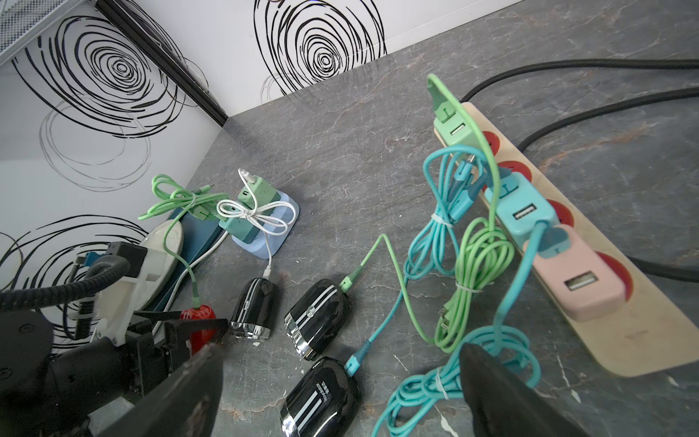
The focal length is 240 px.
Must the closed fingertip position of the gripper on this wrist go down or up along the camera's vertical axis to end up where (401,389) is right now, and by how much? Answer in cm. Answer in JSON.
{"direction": "down", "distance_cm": 7.6}

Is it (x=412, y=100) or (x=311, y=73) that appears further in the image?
(x=311, y=73)

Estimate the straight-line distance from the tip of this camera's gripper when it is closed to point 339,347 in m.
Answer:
0.172

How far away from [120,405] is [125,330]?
0.778ft

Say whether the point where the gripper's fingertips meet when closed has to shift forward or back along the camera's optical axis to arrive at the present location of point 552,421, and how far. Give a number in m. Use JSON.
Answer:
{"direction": "back", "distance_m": 0.035}

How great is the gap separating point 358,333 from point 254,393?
0.454 feet

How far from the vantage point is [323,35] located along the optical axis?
0.536 m

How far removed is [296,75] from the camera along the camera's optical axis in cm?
63.3

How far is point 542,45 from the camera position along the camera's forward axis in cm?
30.7

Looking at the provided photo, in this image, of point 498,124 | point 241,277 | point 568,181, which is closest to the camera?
point 568,181

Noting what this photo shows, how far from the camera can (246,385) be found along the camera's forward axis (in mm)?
283

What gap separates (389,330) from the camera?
235 mm

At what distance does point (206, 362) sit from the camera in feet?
0.272

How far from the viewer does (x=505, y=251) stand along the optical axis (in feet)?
0.584

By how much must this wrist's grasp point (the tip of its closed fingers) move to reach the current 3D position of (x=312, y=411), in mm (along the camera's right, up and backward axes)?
(-25, -99, -107)

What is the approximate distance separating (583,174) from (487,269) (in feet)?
0.433

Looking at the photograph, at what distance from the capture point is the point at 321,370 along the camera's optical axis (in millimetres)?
219

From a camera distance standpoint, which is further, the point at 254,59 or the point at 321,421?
the point at 254,59

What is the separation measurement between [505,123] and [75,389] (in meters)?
0.478

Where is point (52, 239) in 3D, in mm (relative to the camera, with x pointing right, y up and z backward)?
(-616, -45, -519)

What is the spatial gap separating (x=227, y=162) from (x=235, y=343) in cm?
43.0

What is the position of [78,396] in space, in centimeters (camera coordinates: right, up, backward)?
(-22.1, -14.0, -20.5)

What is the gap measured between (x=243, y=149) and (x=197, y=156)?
26.3 cm

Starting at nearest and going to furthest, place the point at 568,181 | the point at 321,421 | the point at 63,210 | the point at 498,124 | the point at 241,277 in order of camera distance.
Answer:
1. the point at 321,421
2. the point at 568,181
3. the point at 498,124
4. the point at 241,277
5. the point at 63,210

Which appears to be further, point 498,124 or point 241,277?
point 241,277

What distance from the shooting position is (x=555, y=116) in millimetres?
255

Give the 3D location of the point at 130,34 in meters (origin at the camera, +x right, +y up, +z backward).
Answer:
(-0.541, 0.436, -0.625)
